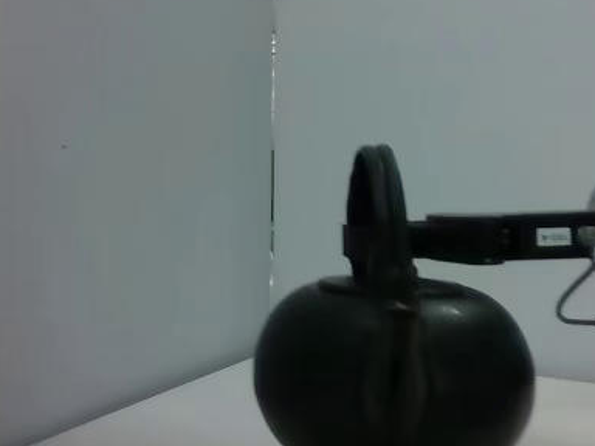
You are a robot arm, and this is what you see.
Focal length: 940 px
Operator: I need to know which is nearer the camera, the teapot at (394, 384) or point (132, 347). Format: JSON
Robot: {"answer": "teapot at (394, 384)"}
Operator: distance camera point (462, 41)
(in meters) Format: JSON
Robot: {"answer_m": 0.902}
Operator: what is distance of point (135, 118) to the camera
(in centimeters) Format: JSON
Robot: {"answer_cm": 75.8}
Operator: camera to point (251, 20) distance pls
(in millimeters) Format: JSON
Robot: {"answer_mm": 928}
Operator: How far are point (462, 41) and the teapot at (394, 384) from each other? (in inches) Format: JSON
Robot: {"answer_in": 22.3}
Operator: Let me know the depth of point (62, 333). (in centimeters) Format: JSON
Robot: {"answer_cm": 69.2}
